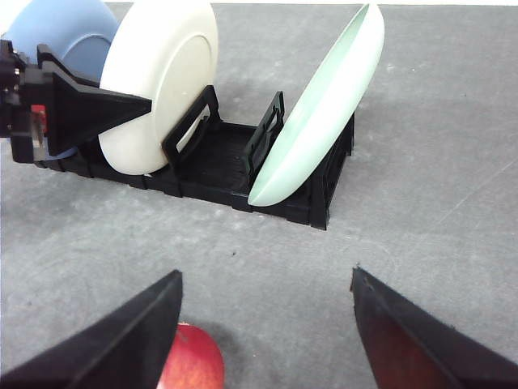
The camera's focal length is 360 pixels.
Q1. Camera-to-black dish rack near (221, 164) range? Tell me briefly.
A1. It's about 435 mm away.

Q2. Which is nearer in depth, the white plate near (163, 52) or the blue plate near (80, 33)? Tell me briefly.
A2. the white plate

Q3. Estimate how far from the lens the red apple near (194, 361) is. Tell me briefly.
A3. About 236 mm from the camera.

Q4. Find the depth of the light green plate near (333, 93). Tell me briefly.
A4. 238 mm.

